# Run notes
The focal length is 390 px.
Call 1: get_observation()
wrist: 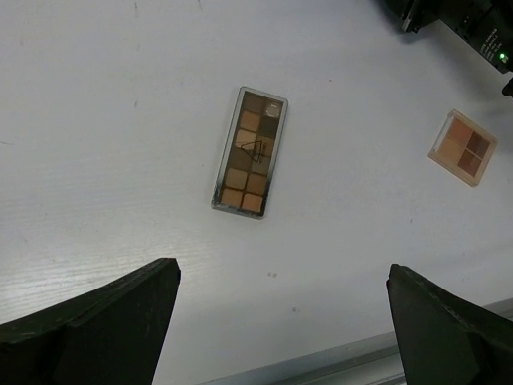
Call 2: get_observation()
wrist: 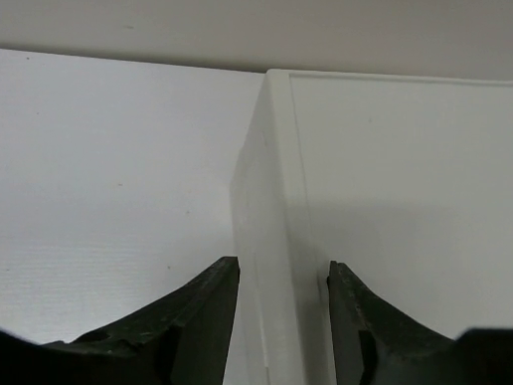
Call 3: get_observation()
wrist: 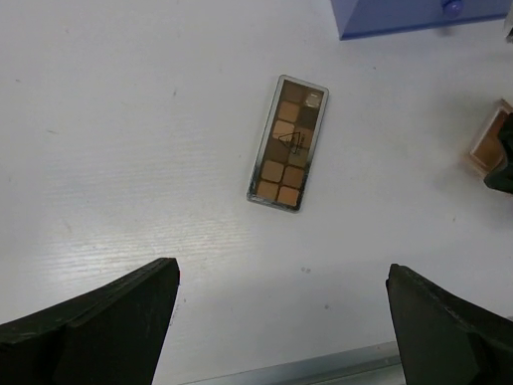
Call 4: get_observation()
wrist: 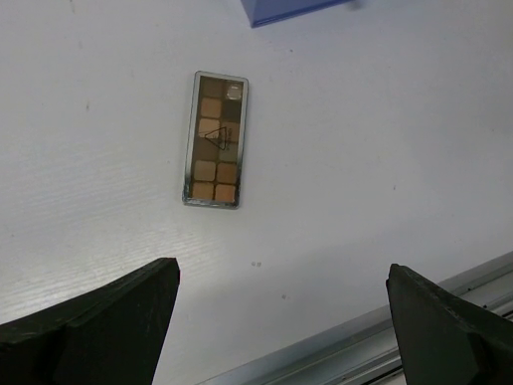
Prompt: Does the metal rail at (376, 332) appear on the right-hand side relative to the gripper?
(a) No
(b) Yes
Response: b

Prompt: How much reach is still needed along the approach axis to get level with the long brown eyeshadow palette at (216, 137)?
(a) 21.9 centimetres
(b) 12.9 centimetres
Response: a

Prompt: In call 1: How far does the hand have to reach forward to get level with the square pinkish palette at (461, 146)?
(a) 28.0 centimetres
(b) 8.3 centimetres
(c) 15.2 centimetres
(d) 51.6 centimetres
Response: a

